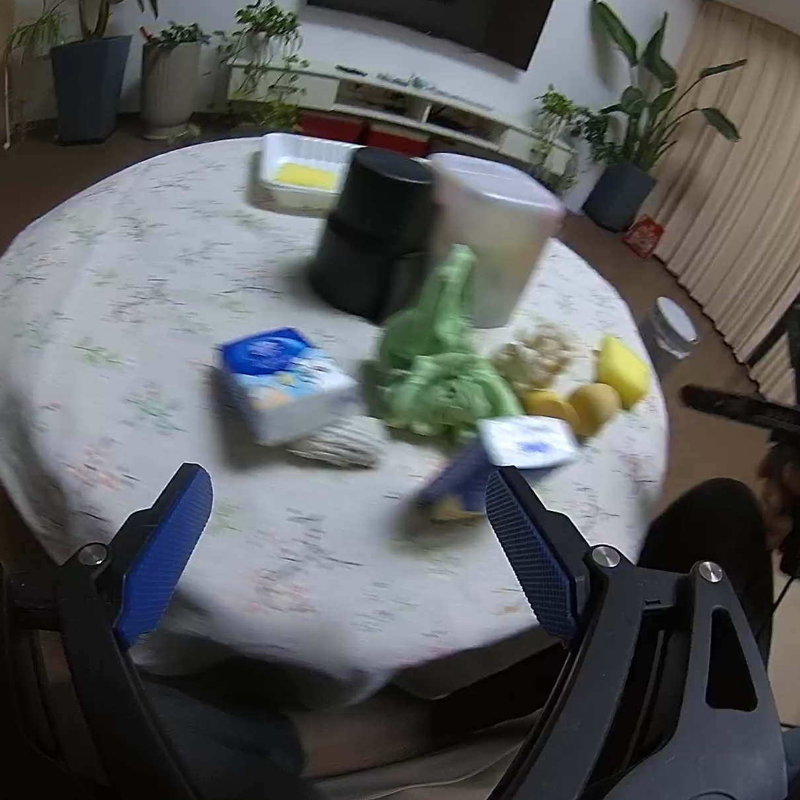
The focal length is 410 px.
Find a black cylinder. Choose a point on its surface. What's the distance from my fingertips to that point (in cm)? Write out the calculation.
Where the fingertips would meet: at (345, 468), depth ≈ 13.1 cm
Black cylinder: at (373, 236), depth ≈ 28.3 cm
Ahead = object depth - fingertip depth = 28.3 - 13.1 = 15.2 cm
Right of the fingertips ≈ 2.0 cm
Down from the fingertips ≈ -12.4 cm
Distance = sqrt(ahead^2 + right^2 + down^2) = sqrt(15.2^2 + 2.0^2 + (-12.4)^2) = 19.7 cm
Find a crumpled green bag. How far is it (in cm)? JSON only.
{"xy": [436, 363], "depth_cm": 23.5}
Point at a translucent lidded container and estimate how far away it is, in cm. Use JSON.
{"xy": [496, 236], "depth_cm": 28.9}
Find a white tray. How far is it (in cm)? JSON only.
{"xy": [307, 173], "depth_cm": 43.7}
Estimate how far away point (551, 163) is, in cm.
207.0
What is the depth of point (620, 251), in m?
2.19
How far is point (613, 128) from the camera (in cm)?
208.0
